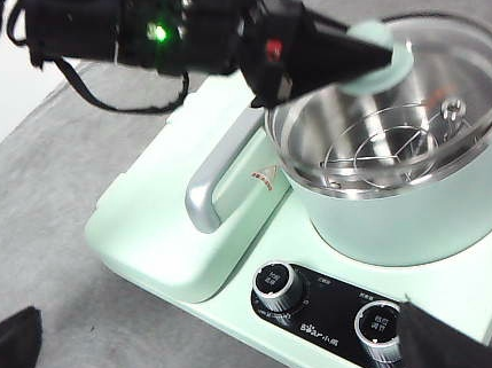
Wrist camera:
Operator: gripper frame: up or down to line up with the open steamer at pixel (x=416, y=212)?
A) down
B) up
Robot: A) down
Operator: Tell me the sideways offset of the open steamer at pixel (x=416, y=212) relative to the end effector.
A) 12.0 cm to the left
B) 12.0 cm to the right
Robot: B) 12.0 cm to the right
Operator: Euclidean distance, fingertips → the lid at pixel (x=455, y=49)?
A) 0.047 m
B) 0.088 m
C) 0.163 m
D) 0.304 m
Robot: D) 0.304 m
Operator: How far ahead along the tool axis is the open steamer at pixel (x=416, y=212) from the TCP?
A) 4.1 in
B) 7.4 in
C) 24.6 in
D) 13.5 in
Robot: B) 7.4 in
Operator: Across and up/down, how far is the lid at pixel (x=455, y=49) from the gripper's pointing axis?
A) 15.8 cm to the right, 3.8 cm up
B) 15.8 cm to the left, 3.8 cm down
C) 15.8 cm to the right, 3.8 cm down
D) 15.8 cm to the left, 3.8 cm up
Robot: A) 15.8 cm to the right, 3.8 cm up
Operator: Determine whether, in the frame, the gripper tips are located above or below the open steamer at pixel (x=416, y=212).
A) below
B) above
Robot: A) below
